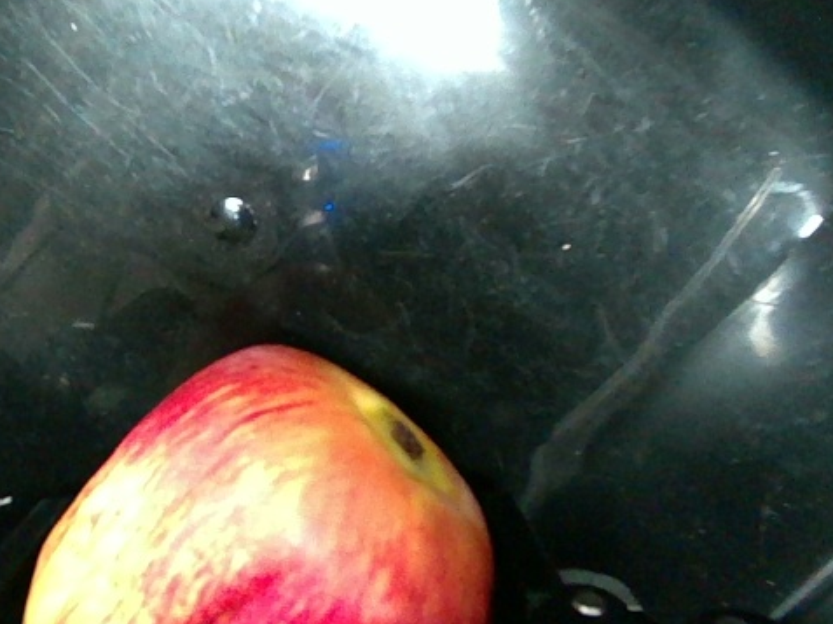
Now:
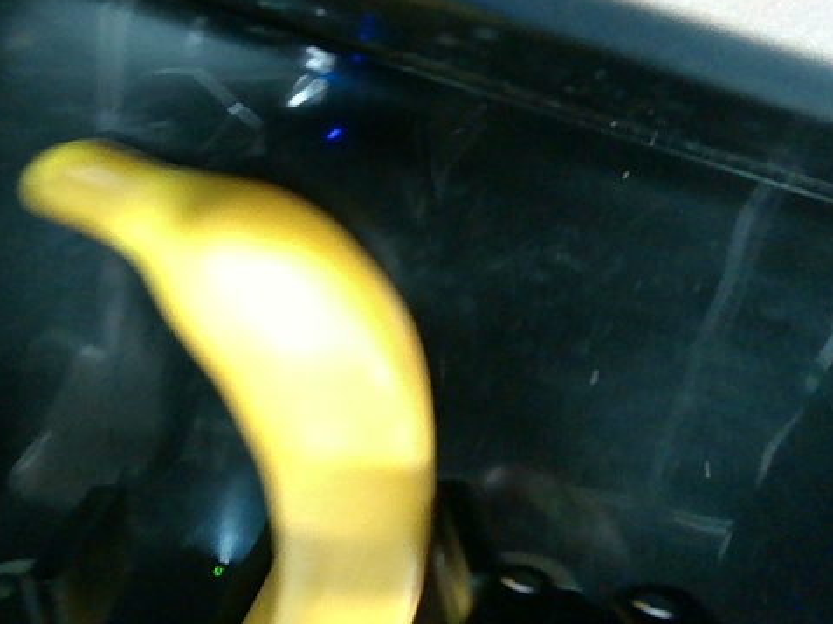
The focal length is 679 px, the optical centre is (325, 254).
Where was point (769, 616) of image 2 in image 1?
[574, 486]
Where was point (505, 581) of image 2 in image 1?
on the gripper
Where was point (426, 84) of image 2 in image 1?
out of view
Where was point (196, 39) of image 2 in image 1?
out of view
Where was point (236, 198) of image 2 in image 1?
out of view
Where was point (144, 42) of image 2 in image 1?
out of view
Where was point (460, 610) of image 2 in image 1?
on the gripper
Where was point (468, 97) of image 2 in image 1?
out of view
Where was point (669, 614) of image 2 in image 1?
on the gripper
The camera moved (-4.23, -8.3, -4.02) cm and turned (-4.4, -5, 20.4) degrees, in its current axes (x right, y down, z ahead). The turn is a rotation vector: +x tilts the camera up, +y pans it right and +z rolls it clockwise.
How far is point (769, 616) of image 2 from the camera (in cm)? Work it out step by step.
In image 1: (574, 486)
Lens distortion: small
With the camera's turn undone = (574, 486) rotated by (4.4, 5, -20.4) degrees = (696, 325)
Shift in y = 325 - 616 = -291 px
Pixels from centre = 325 - 254 = 71 px
Depth = (focal length · move down - pixels from centre · move ahead) / shift = (679 · (-8.3) - 71 · (-4.02)) / (-291) = (-5635.7 - (-285.42)) / (-291) = -5350.28 / (-291) = 18.4 cm
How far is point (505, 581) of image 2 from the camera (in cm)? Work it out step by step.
In image 1: it moves with the camera, so can't triangulate
Depth by eye ≈ 10.9 cm
